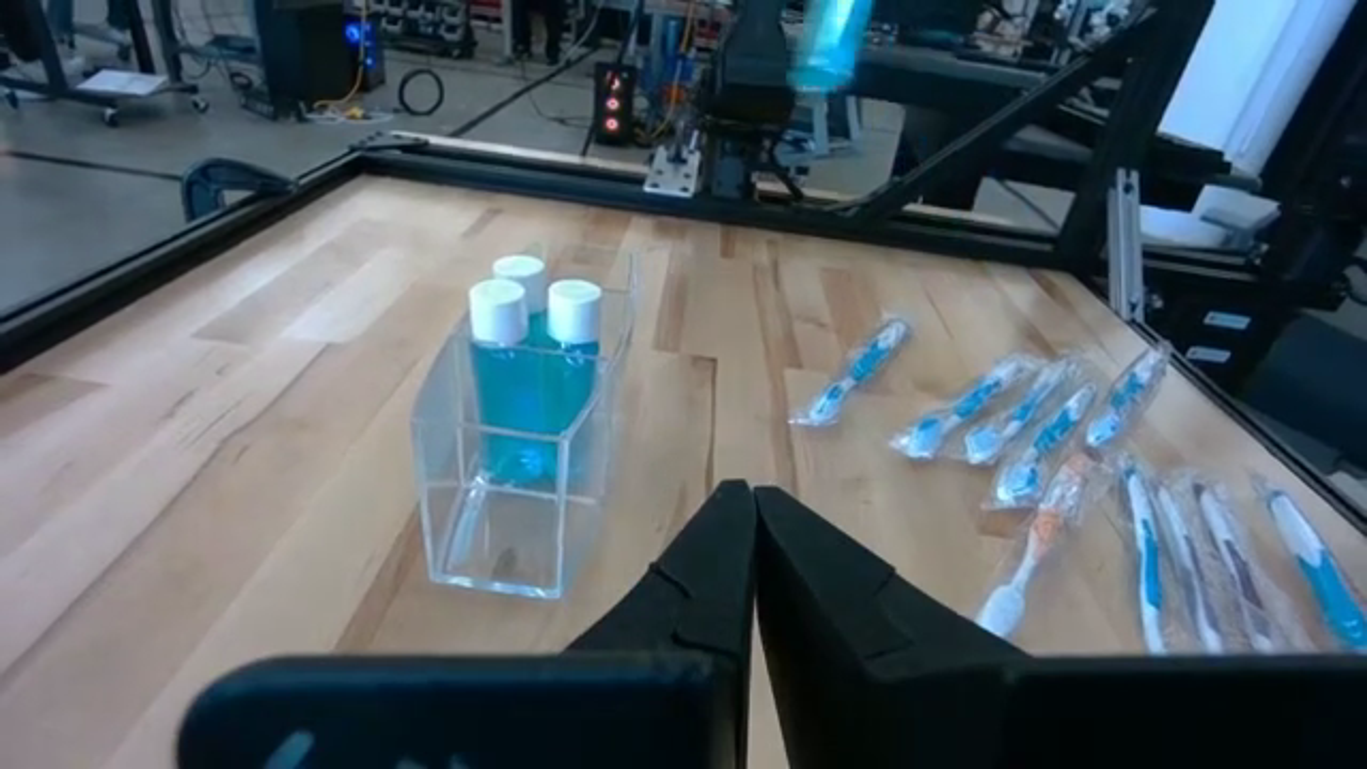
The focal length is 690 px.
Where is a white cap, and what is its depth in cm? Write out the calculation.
Position in the image: (496, 295)
Edges: (497, 278), (497, 342)
Apparent size = 342 − 278 = 64 px
Actual size ≈ 2.5 cm
Depth = focal length × actual size ÷ apparent size = 690 × 2.5 ÷ 64 = 27.0 cm
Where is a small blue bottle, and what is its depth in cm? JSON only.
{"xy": [505, 364], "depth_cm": 27.4}
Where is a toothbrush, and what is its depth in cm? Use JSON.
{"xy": [1212, 509], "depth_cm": 33.8}
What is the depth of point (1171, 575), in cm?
30.0
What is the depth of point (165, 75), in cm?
304.6
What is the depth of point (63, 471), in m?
0.259
